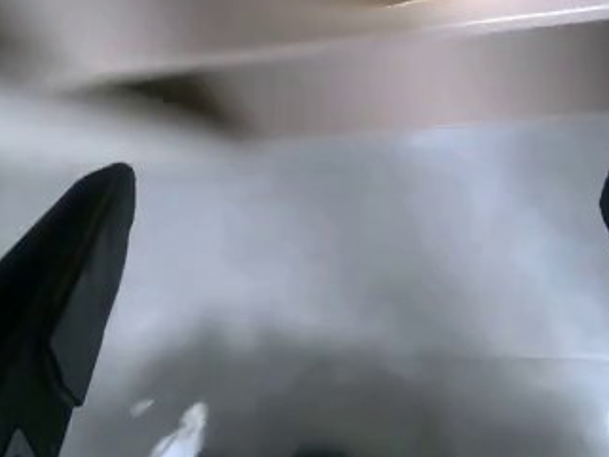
From the viewpoint of this photo, point (323, 234) is 74 centimeters away.
Comparing point (446, 317) and point (61, 0), the smaller distance from the camera belongs to point (61, 0).
The camera is separated from point (19, 73) by 33 centimeters.
